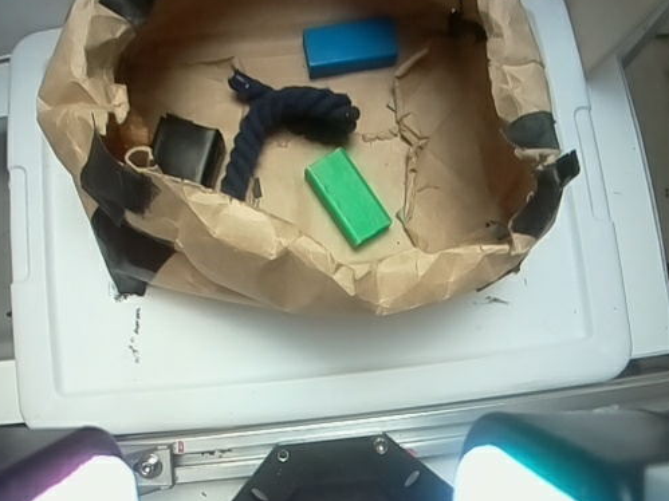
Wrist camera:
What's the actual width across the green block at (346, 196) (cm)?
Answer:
about 3.2 centimetres
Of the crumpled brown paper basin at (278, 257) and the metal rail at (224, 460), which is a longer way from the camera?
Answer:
the metal rail
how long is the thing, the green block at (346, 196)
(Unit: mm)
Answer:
about 63 millimetres
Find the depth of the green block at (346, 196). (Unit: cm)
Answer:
about 28.5 centimetres
